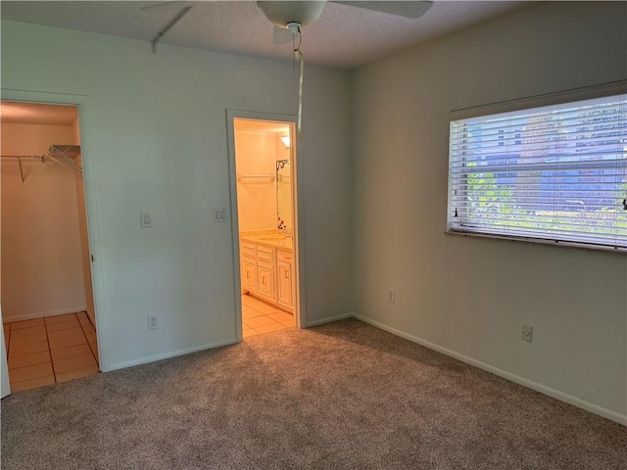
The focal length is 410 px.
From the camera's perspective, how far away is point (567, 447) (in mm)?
2109

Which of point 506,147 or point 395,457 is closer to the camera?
point 395,457

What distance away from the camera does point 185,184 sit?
3248 millimetres

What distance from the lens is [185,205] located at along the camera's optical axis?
326cm

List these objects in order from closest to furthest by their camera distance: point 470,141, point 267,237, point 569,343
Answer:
point 569,343, point 470,141, point 267,237

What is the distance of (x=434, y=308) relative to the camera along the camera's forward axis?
337 cm

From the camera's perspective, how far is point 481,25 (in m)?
2.79

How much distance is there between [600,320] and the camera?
2.36 meters

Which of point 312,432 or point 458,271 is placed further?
point 458,271

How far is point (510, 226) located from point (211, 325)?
247cm

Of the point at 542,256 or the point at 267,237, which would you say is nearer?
the point at 542,256

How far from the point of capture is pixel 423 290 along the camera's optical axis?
344 centimetres

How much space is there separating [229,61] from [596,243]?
9.54ft

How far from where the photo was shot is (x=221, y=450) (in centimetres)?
212

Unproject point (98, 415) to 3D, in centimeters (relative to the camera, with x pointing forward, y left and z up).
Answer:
(248, 130, -110)

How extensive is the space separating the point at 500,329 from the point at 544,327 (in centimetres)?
32

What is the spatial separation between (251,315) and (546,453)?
3.04 m

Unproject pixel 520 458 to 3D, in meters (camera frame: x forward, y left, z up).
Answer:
(2.03, -1.03, -1.11)

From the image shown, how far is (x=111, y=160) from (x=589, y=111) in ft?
10.2

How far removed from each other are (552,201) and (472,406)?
1.36 m

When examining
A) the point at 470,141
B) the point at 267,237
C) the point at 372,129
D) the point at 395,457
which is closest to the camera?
the point at 395,457

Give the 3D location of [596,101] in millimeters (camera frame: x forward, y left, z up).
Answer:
(2301, -1590, 752)

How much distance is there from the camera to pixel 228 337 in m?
3.57
